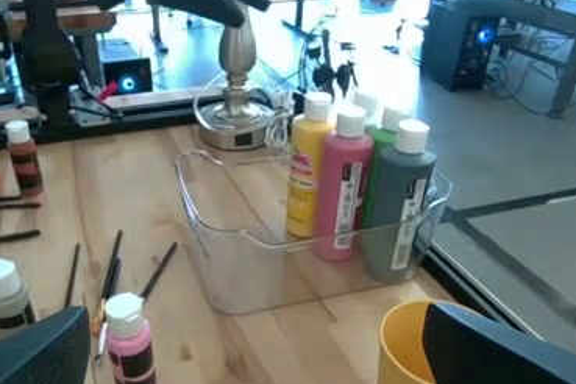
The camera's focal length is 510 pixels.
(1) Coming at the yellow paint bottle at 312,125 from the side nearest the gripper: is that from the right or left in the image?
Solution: Left
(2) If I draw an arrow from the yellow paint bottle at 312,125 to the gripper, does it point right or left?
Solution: Left
